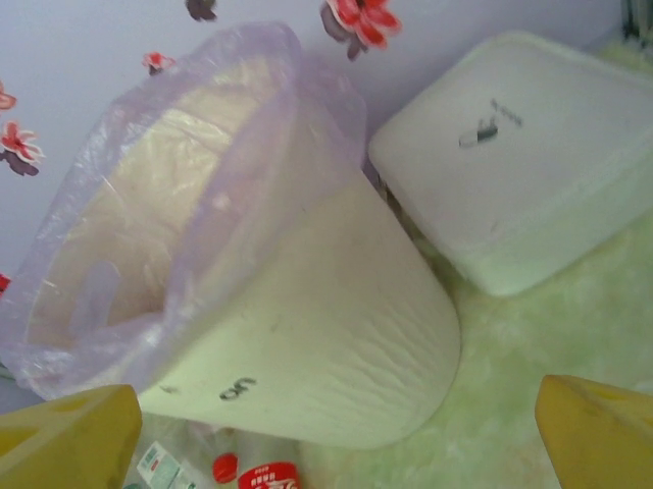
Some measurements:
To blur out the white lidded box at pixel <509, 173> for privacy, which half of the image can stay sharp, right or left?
Left

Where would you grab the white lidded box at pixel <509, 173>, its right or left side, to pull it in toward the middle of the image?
Left

